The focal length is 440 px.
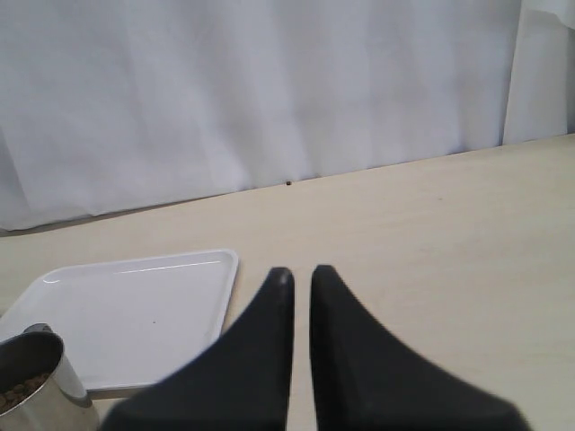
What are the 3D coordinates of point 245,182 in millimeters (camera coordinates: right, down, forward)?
(-64, -23, 692)

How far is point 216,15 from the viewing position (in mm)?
569

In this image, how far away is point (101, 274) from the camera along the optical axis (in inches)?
21.59

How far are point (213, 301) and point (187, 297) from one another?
0.109 ft

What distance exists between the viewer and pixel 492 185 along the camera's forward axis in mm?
589

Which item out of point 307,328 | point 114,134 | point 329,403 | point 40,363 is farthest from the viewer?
point 114,134

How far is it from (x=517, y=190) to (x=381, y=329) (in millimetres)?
558

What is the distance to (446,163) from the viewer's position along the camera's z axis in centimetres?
66.9

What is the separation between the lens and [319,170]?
690 mm

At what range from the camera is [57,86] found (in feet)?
1.966

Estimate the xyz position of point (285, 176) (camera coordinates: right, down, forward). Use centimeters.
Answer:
(-0.2, -3.2, 69.2)

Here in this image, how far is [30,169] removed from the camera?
655 millimetres

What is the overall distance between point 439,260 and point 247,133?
0.328 meters

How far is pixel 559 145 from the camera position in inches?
26.04

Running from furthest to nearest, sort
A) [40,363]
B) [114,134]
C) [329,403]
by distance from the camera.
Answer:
[114,134]
[40,363]
[329,403]

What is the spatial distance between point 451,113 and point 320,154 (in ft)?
0.661

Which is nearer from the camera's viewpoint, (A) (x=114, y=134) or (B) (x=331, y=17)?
(B) (x=331, y=17)

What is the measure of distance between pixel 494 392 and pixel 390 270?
16.1cm

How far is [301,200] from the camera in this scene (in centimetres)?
64.1

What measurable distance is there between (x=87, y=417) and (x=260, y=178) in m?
0.416

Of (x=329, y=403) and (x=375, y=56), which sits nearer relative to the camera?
(x=329, y=403)

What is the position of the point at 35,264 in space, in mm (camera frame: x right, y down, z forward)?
(-340, 91, 605)

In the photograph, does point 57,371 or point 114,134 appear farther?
point 114,134
